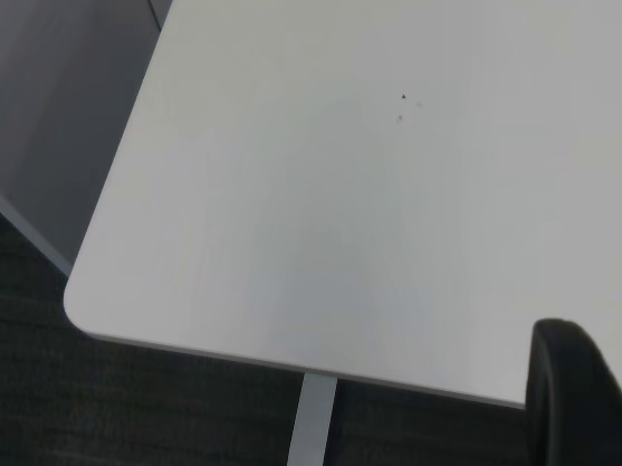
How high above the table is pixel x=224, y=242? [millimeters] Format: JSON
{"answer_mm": 0}
